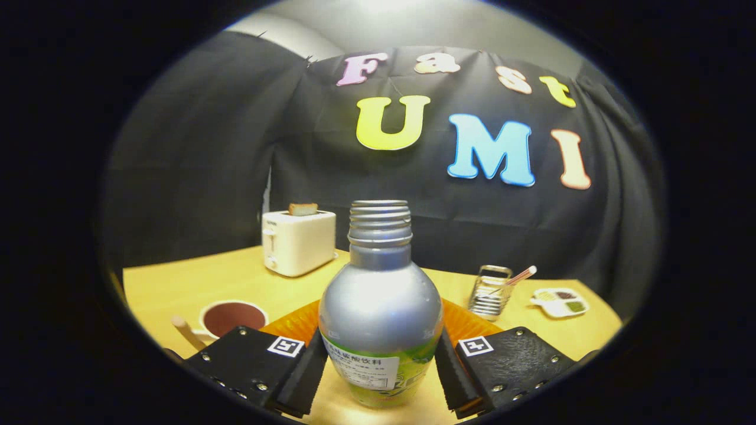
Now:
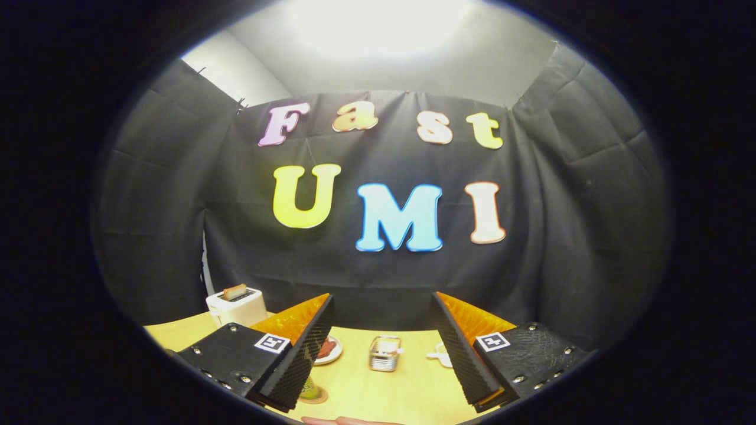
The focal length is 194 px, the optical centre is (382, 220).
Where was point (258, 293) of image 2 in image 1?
[331, 214]
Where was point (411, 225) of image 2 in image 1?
[505, 156]
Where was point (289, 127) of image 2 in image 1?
[369, 70]
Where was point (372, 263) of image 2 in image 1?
[462, 193]
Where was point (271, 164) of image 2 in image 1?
[352, 99]
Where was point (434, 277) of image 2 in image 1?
[525, 216]
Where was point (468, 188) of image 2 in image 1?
[553, 132]
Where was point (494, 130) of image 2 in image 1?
[565, 92]
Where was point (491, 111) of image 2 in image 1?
[558, 78]
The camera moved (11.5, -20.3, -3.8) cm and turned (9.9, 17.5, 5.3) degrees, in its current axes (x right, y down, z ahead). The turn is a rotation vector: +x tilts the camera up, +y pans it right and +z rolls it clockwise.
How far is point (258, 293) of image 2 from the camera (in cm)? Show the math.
In image 1: (331, 214)
Lens distortion: too large to triangulate
Depth by eye ≈ 53.6 cm
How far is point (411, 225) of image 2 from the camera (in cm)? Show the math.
In image 1: (505, 156)
Lens distortion: too large to triangulate
Depth by eye ≈ 74.2 cm
